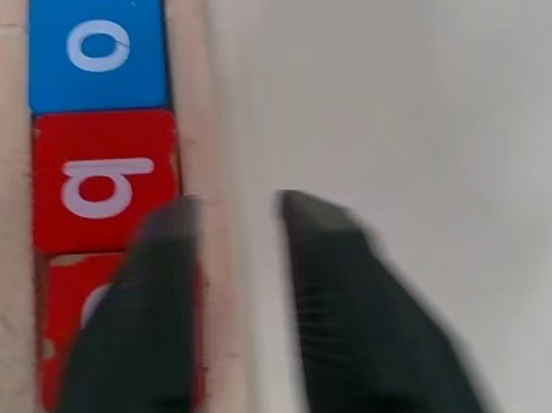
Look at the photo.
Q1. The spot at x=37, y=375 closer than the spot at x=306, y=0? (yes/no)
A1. Yes.

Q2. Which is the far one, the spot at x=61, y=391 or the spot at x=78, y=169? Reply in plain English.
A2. The spot at x=78, y=169.

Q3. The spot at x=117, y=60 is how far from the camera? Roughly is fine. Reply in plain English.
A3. 12 cm.

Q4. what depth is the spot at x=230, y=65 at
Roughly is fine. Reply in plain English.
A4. Around 14 cm.

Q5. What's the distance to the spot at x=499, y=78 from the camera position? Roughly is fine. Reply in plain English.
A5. It's about 14 cm away.

